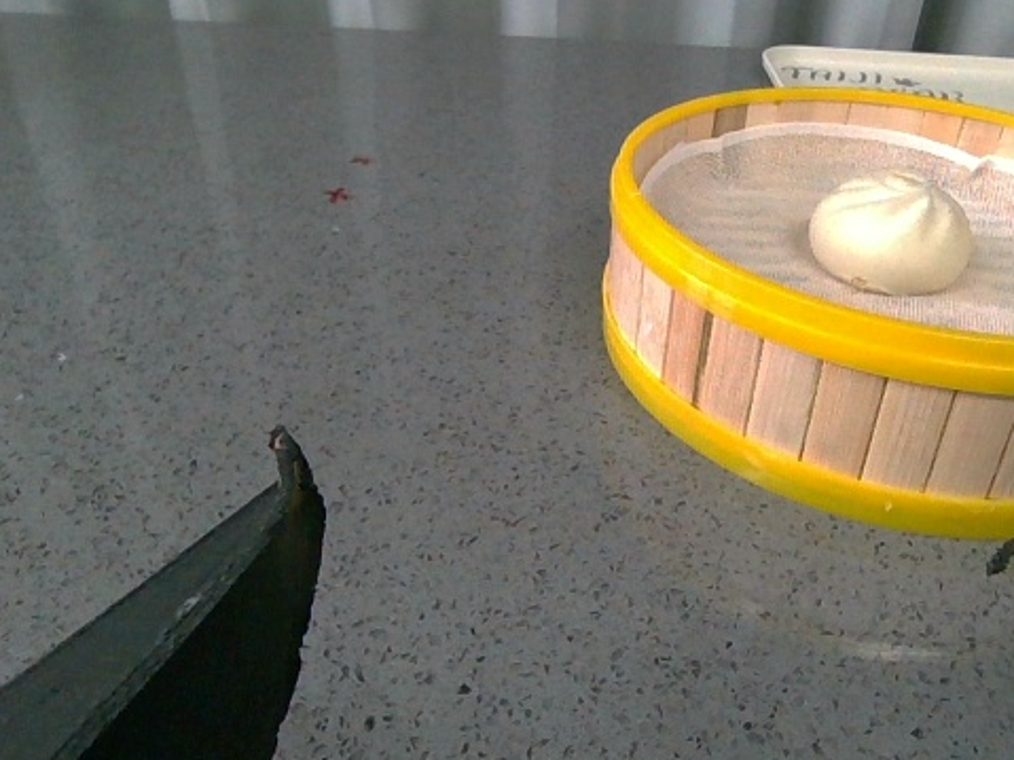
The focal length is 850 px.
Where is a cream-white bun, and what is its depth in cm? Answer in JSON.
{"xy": [892, 233], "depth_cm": 29.9}
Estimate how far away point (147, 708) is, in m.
0.066
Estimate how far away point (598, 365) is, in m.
0.314
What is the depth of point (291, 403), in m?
0.287
